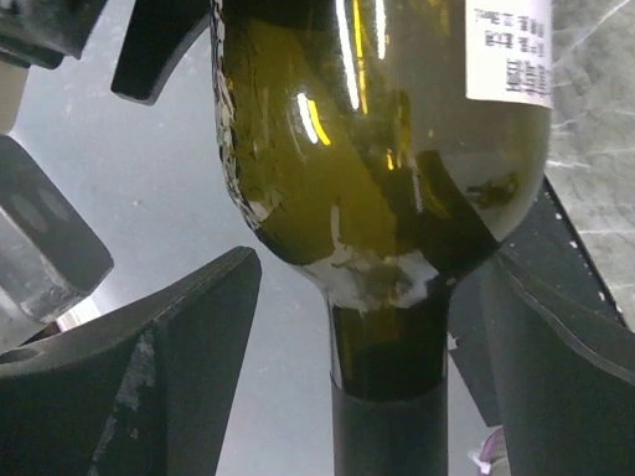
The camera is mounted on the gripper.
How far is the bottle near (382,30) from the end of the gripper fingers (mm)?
About 73 mm

